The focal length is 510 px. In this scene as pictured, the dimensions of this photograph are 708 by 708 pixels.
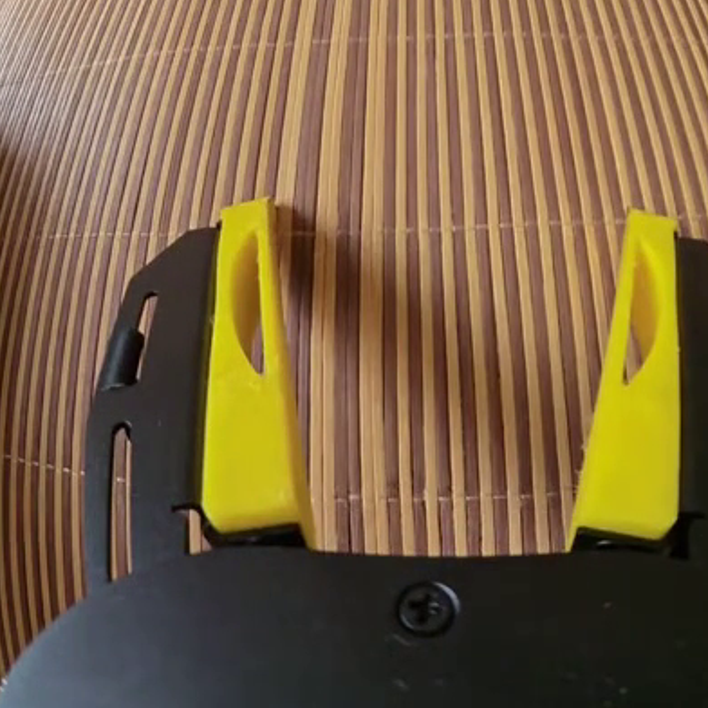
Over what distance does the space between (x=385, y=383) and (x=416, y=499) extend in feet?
0.141

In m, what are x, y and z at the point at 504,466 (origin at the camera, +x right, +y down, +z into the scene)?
(0.052, 0.042, 0.179)

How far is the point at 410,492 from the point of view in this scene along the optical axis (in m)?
0.184

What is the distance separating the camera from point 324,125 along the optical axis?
20.8 cm

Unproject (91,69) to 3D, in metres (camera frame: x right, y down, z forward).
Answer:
(-0.155, -0.145, 0.239)

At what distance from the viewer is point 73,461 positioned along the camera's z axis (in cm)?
20.3

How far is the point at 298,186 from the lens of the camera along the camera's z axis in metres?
0.205

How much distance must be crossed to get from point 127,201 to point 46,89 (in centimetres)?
11.0

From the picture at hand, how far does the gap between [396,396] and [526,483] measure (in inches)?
2.21

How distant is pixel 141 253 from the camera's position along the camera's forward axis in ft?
0.678

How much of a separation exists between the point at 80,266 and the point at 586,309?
0.217 m

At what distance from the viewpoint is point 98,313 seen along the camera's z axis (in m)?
0.212

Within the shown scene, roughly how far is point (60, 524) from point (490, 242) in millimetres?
216

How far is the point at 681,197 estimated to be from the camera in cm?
17.8

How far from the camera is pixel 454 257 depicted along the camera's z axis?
19.1cm

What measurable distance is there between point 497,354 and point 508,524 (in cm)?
6.2

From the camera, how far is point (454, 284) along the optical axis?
19.0 centimetres

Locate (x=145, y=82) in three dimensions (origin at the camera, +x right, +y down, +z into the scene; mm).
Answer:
(-113, -130, 228)
